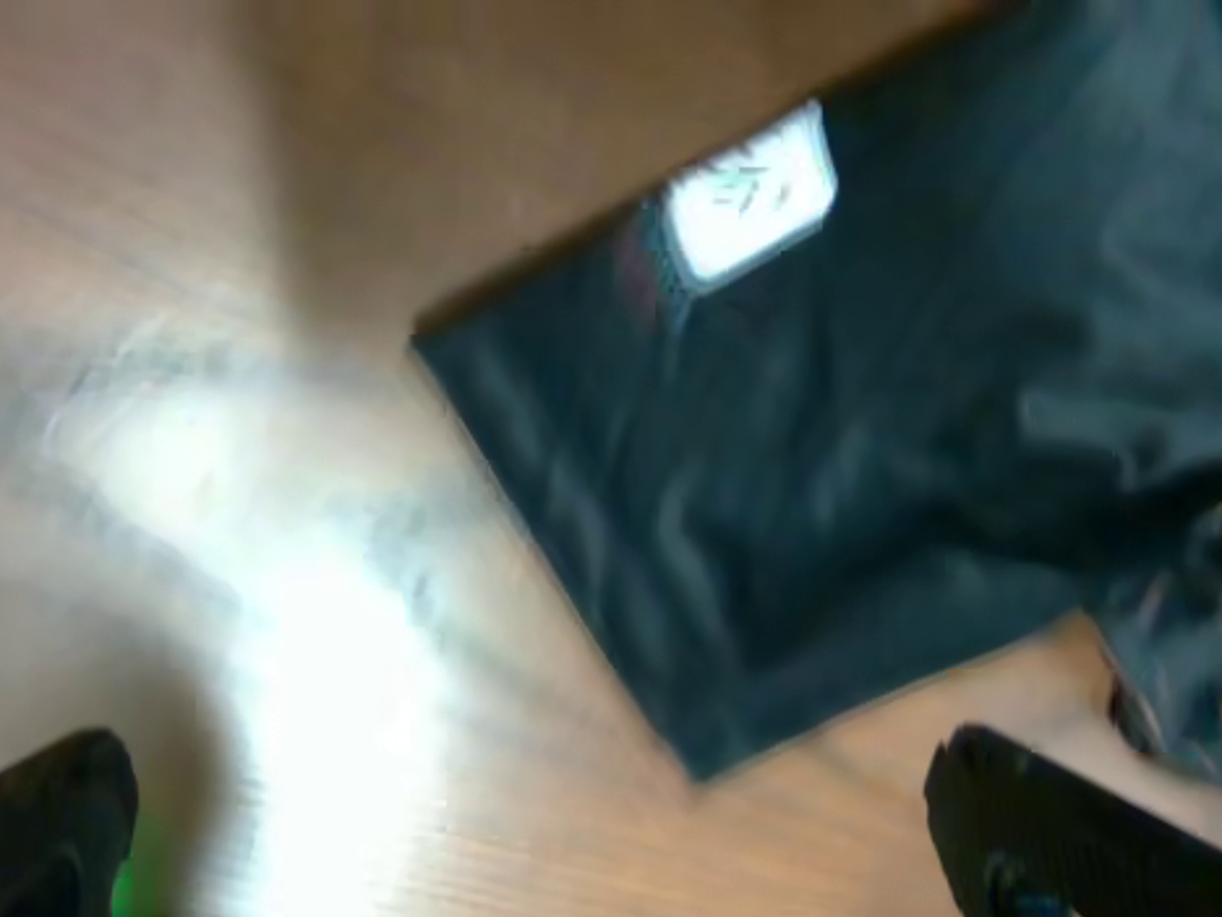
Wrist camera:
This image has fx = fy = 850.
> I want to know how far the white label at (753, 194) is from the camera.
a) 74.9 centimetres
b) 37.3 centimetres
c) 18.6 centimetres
c
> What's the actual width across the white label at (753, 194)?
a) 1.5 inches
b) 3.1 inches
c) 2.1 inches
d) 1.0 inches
d
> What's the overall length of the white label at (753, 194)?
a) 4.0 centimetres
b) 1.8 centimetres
a
